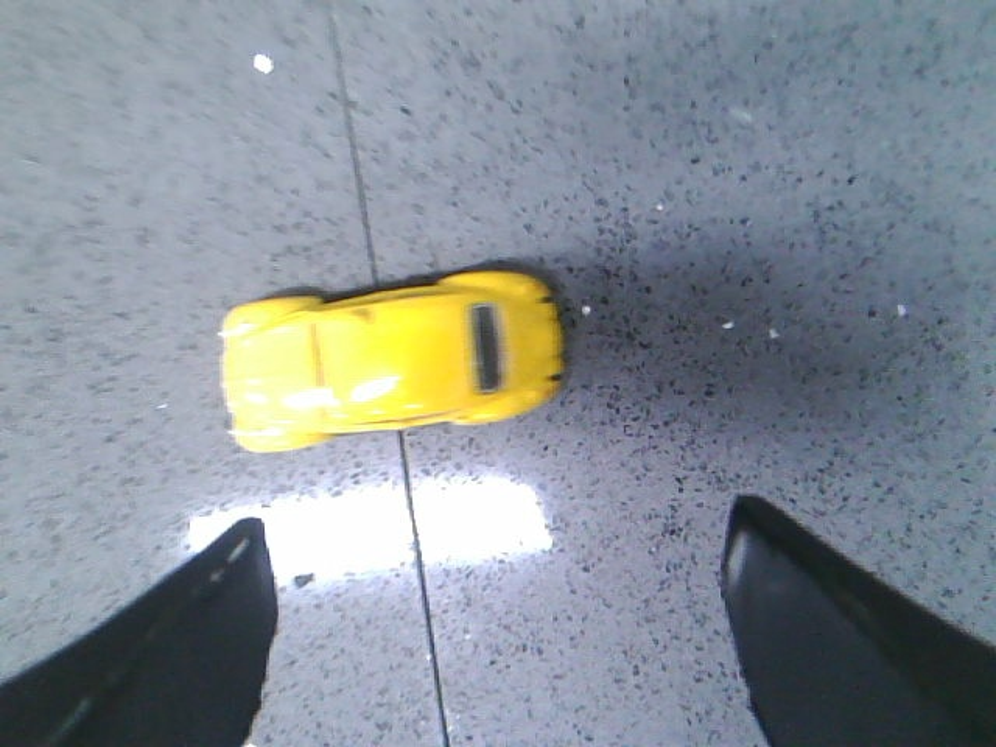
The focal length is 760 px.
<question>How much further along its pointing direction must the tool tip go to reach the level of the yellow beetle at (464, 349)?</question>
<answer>~114 mm.</answer>
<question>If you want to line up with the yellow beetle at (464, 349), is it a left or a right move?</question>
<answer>Left.</answer>
